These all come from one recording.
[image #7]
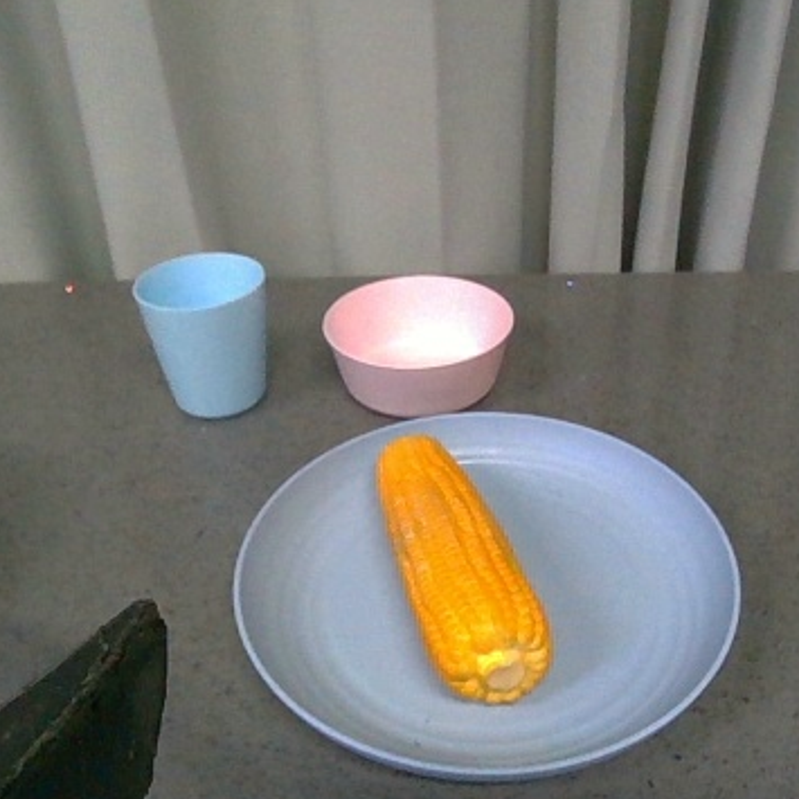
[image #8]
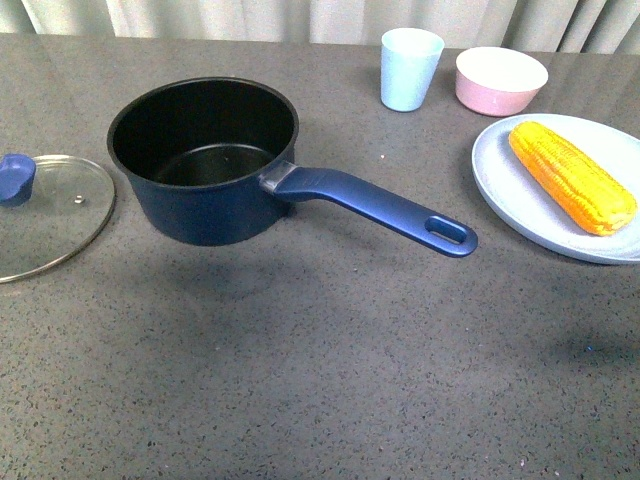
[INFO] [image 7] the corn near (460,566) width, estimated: 4.8 cm
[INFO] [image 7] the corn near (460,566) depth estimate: 37.1 cm
